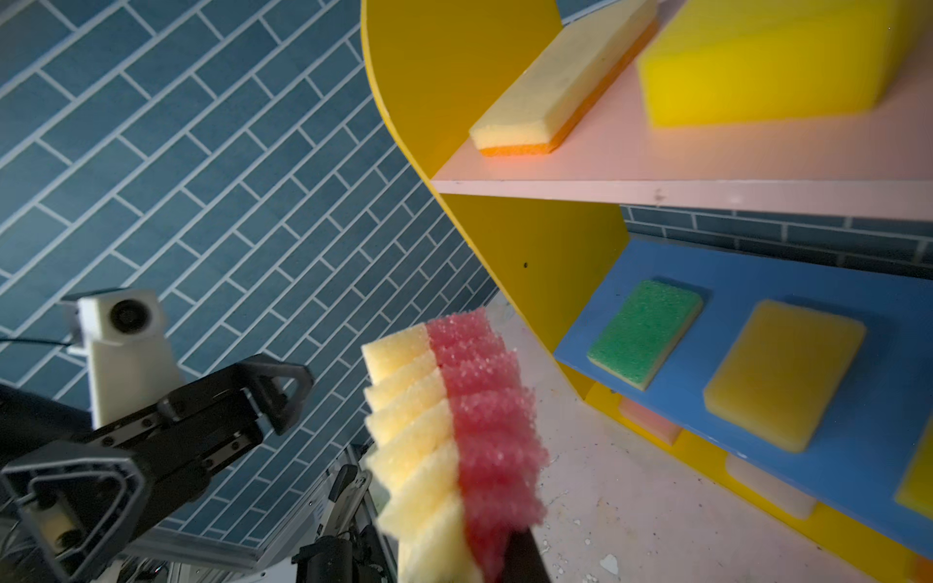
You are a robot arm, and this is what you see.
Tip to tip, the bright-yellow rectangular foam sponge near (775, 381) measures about 11.5 centimeters.
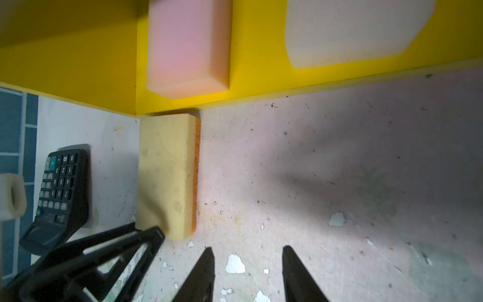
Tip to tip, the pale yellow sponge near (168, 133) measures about 11.1 centimeters.
